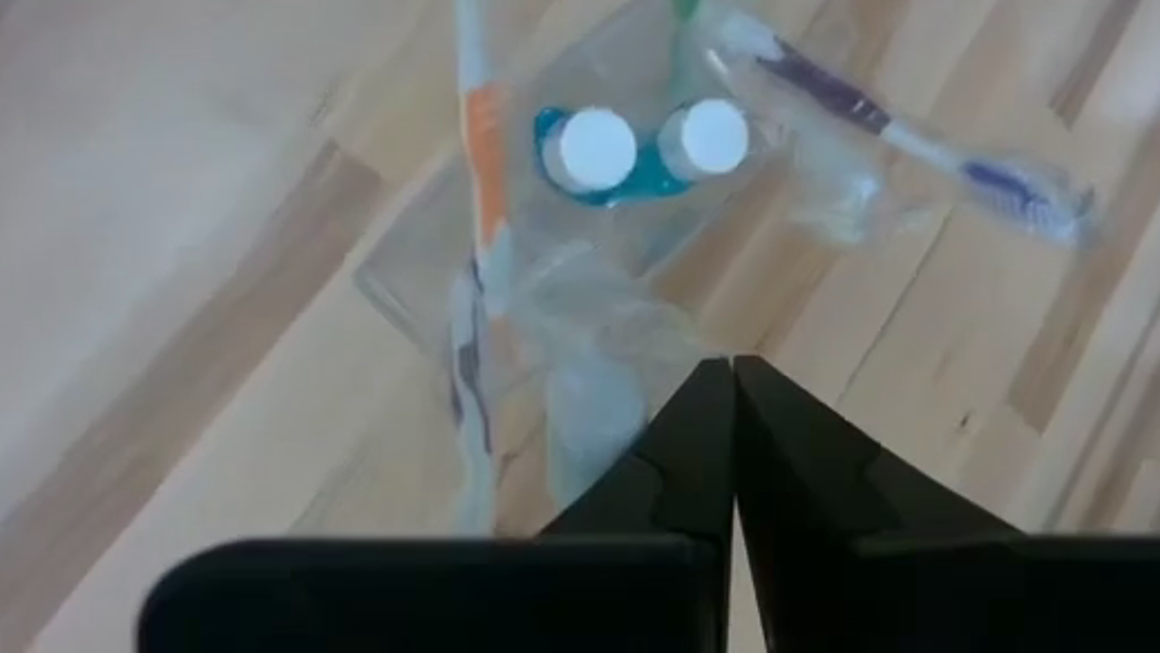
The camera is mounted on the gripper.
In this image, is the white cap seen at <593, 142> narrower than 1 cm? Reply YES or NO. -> NO
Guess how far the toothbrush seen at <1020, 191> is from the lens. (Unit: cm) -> 18.8 cm
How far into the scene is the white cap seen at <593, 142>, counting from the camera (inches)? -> 8.0 in
